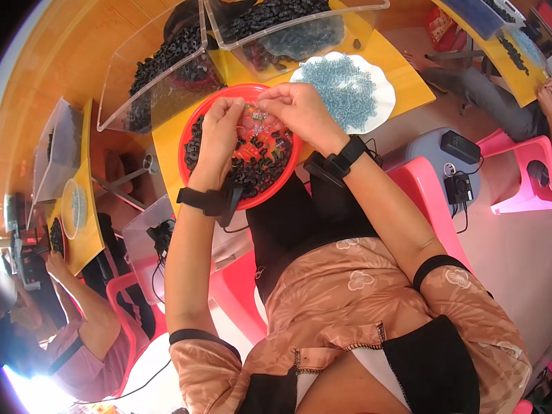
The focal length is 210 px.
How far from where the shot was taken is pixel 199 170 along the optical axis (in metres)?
0.260

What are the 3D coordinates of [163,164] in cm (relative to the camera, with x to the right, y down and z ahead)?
(-25.8, -9.7, 43.6)

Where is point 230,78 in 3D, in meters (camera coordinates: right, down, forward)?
(-0.108, -0.285, 0.410)

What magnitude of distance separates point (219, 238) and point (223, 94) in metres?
0.729

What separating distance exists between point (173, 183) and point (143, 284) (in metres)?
0.488

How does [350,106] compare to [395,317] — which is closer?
[395,317]

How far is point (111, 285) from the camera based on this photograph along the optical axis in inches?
20.28

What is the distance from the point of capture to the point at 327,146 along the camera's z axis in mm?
252

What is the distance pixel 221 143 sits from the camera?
0.839ft

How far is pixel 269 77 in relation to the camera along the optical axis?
37.9cm

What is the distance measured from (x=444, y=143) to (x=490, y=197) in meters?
0.639

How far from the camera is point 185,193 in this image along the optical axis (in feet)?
0.868

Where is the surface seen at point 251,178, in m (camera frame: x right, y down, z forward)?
(-0.044, -0.050, 0.370)

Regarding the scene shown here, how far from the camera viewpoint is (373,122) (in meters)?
0.314

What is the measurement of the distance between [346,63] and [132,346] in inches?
36.29

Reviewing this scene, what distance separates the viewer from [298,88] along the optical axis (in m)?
0.255

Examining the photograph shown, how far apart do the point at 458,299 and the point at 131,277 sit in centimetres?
88.4

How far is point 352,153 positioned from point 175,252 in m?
0.261

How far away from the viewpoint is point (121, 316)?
48.8cm
